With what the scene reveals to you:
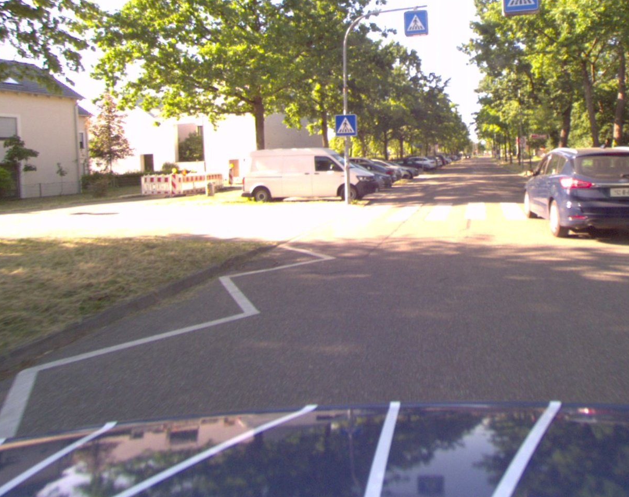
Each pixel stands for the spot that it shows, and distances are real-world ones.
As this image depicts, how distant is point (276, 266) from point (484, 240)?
12.9ft

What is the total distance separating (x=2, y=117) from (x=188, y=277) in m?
31.6

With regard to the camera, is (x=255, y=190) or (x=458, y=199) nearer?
(x=458, y=199)

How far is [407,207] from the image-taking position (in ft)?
50.9

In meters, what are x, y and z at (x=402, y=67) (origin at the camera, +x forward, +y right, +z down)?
(60.52, 12.13, -24.46)

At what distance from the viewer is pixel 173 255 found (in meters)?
8.96

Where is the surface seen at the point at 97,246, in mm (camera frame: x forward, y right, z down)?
(10716, -4278, -131)

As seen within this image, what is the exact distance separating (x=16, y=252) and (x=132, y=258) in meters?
3.25

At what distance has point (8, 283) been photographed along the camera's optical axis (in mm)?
7373

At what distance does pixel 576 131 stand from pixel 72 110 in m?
42.0

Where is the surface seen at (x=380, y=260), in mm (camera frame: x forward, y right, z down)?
(7966, 1157, 191)

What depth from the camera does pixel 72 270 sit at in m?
7.85

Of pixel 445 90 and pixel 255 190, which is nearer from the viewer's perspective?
pixel 255 190

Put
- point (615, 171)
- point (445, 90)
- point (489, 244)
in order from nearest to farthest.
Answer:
point (615, 171), point (489, 244), point (445, 90)

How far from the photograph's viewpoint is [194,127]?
5843 cm

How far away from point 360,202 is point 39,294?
40.3ft

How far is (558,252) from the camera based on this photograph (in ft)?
24.6

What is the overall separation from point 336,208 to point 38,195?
2614 cm

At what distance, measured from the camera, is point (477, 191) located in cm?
1969

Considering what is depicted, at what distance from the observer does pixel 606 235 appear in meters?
6.31

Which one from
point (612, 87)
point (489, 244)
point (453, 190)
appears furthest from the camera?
point (612, 87)

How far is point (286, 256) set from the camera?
29.5 feet

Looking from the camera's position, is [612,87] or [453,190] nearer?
[453,190]
